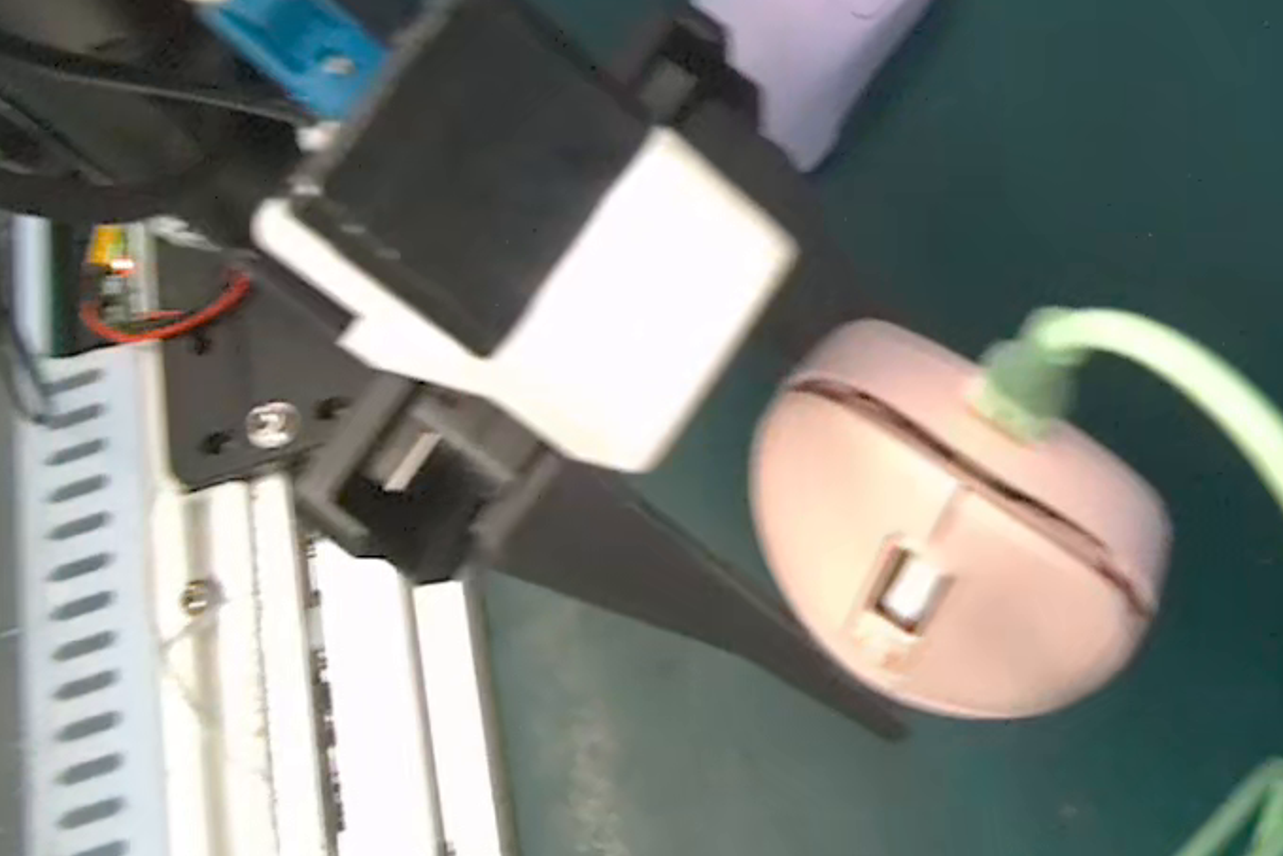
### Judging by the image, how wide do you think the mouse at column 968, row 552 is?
4.2cm

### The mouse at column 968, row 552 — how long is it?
6.3cm

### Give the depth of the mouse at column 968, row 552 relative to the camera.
18.4cm

